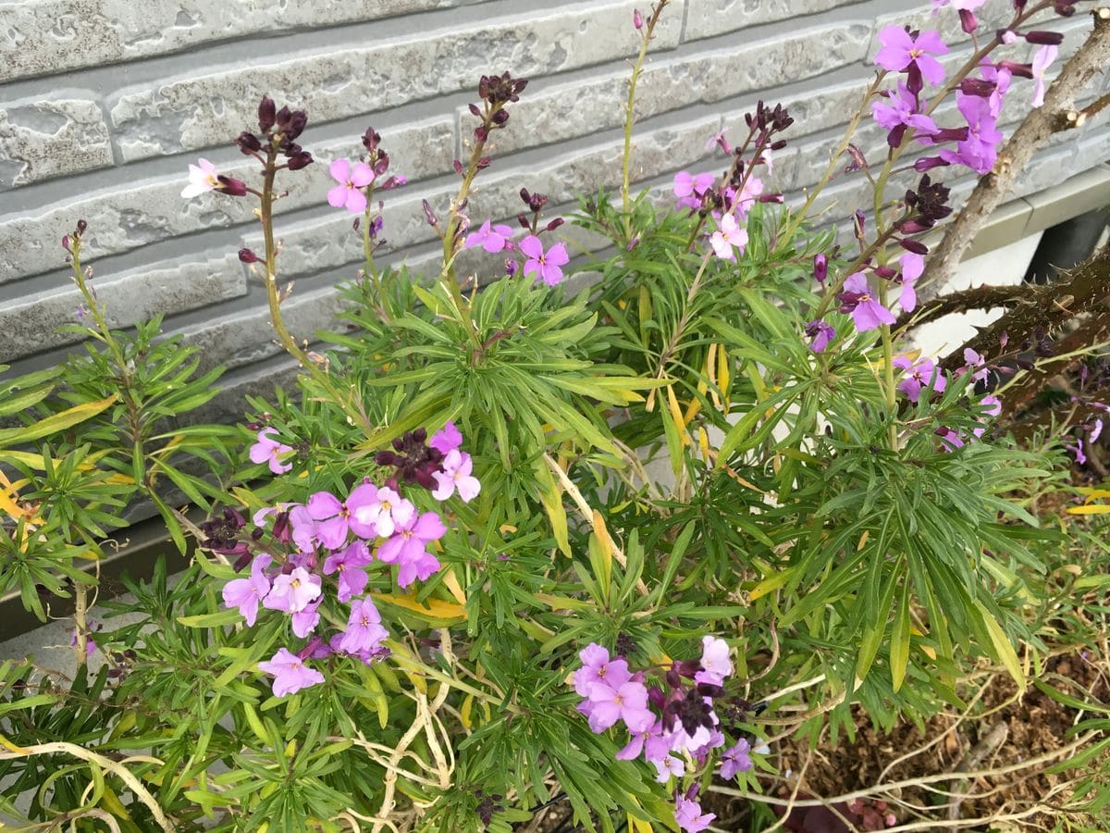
> Looking at the yellowing leaf at (423, 606), how wide is it?
Best guess: 0.6 cm.
> How far apart are the yellowing leaf at (423, 606) and the purple flower at (977, 135) in real space, point to point?
It's about 23.0 cm.
> What would a ruler say the pink flower at (413, 548) is, lengthwise?
Looks like 2.2 cm.
> How wide does the hand have to open to take the purple blossom cluster at (339, 549)?
7.0 cm wide.
> Is the yellowing leaf at (423, 606) nearer to the camera than the pink flower at (413, 548), or the other way round?
The pink flower, by the look of it.
